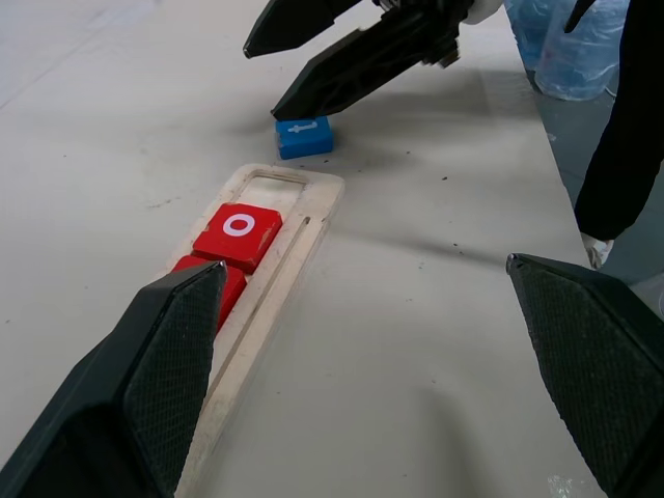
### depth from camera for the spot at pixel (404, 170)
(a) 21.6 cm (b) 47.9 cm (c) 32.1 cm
(a)

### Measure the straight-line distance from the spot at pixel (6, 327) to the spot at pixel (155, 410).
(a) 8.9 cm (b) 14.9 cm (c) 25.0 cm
(b)

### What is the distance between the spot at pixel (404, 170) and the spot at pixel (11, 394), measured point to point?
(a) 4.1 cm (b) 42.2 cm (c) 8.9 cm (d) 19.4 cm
(d)

